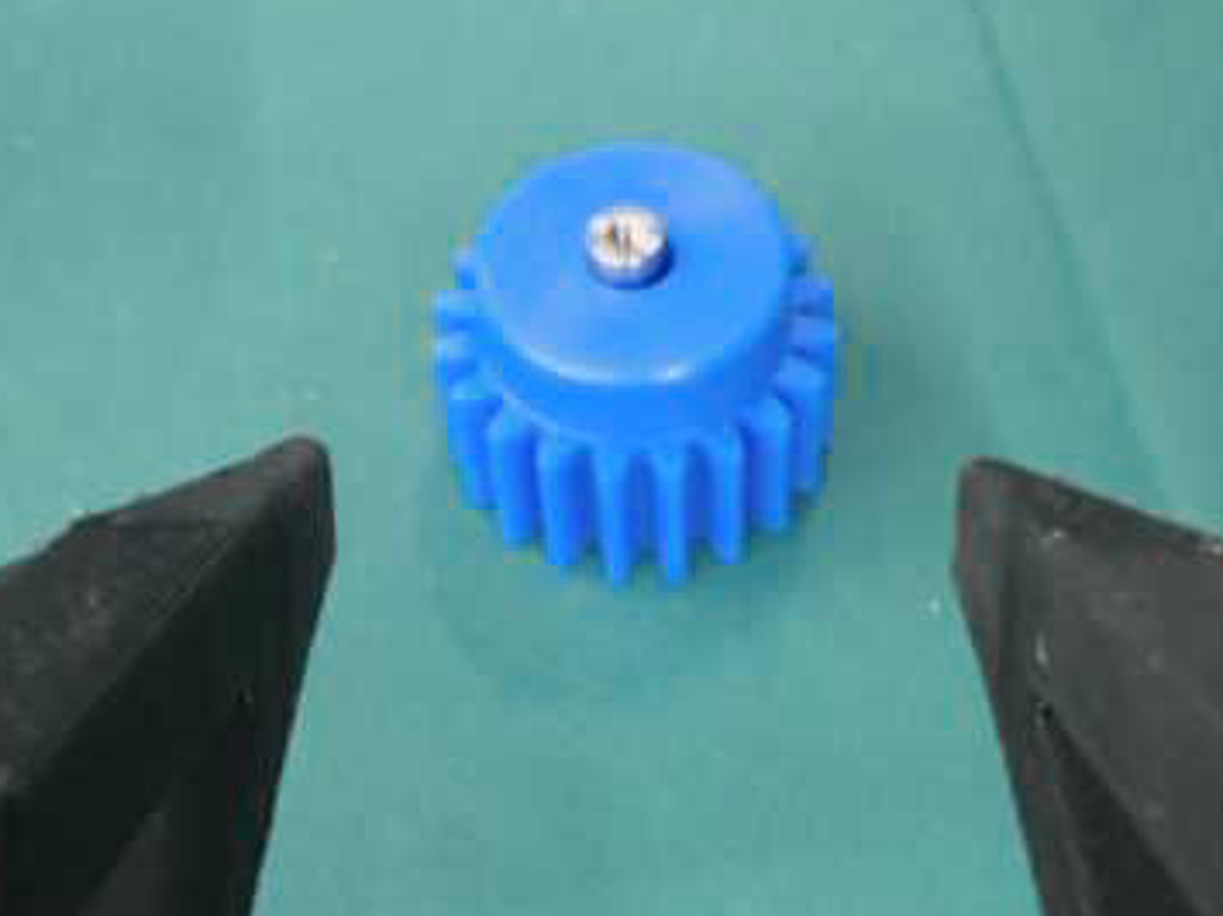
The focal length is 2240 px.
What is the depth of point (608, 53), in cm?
43.1
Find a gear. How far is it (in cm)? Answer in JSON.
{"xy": [635, 356], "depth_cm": 33.2}
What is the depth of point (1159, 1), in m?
0.435
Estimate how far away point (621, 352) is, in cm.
33.2
